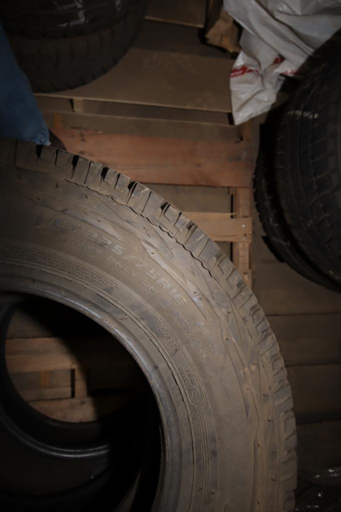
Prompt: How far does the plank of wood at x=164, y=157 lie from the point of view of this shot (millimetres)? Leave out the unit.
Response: 958

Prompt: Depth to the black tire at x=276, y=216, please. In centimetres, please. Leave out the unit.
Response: 95

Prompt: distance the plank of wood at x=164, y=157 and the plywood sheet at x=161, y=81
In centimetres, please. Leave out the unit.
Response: 20

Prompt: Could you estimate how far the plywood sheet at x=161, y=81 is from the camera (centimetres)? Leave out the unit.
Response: 97

